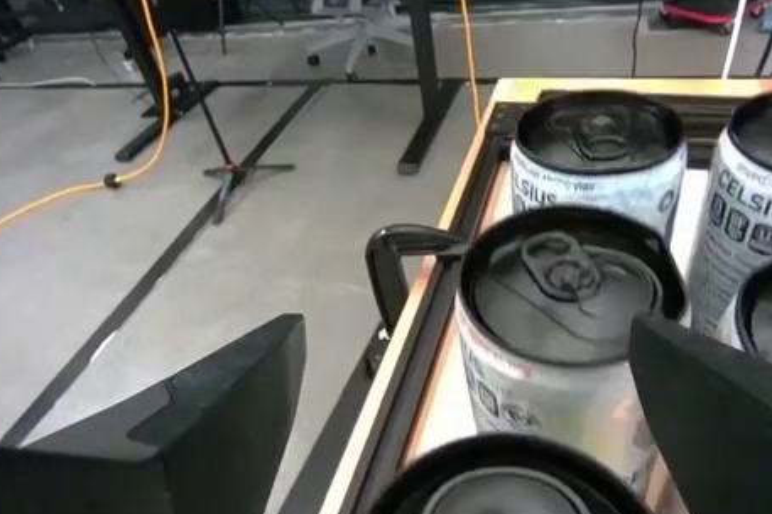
For the silver can at (570, 269), give the up-or-down offset from the gripper's boresight in the wrist image. [cm]
Answer:
0.3 cm up.
Test item: indicate whether the silver can at (570, 269) is located left or right of the gripper.
[A] left
[B] right
Answer:
B
Q: in the end effector's frame, how should the end effector translate to align with the black-lidded can at (502, 486) (cm)?
Answer:
0.6 cm right, 2.0 cm down.
